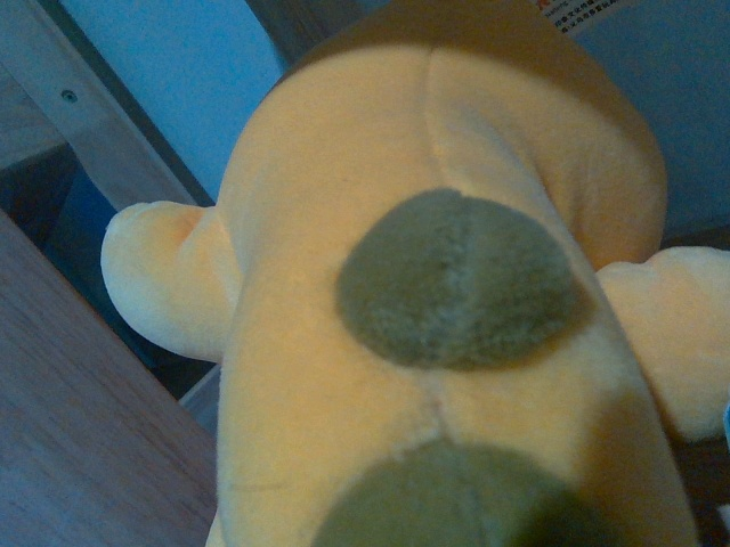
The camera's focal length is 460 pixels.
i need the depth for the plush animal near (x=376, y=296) about 69 mm
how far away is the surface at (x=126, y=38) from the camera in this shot about 444 mm
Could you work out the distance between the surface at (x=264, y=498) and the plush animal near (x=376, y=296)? about 32 mm
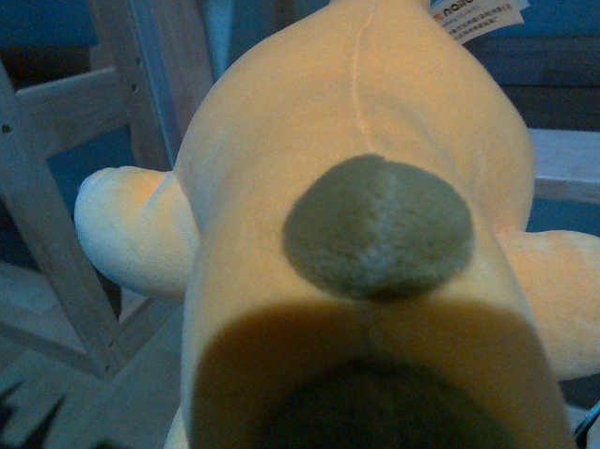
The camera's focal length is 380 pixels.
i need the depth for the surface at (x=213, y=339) about 79 mm
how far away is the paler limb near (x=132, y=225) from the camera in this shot about 111 mm
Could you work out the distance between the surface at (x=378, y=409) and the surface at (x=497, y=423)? about 23 mm
